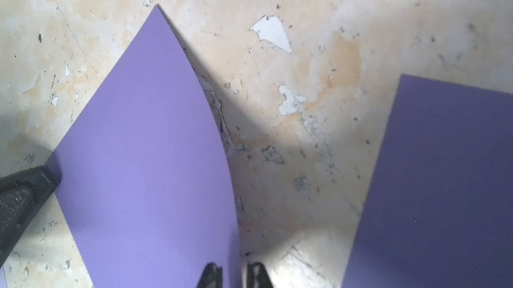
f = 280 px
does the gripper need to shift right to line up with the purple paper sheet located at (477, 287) Yes.
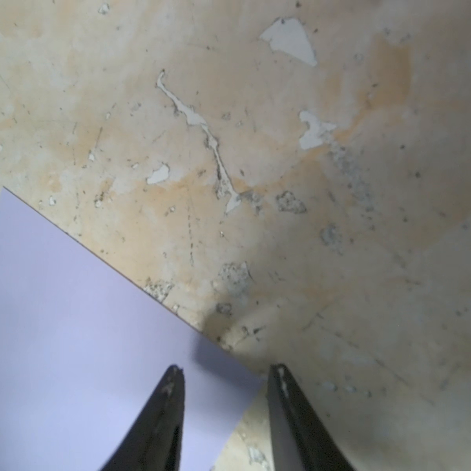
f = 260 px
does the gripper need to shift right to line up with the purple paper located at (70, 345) No.
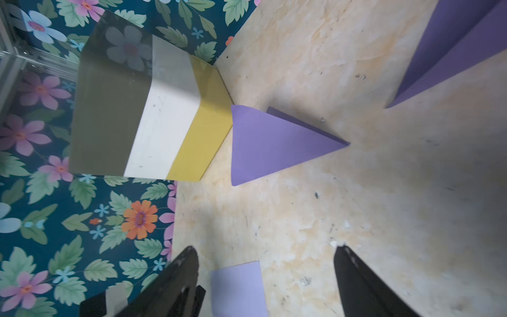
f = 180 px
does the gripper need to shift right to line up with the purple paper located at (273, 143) Yes.
